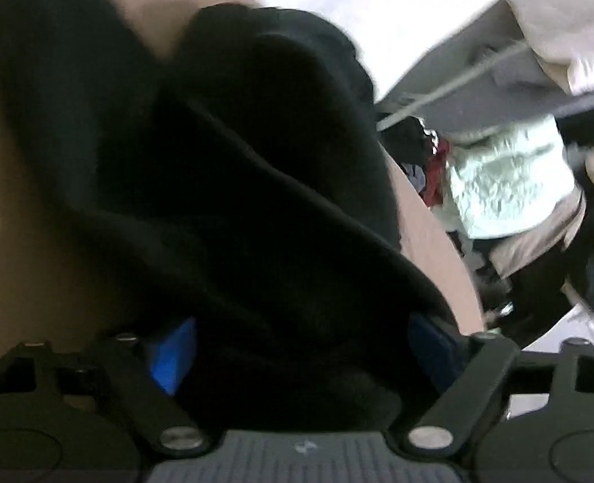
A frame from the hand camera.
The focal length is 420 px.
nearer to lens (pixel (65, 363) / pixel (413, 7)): Pixel (65, 363).
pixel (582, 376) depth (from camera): 0.078 meters.
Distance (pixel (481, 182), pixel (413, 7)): 0.616 meters.
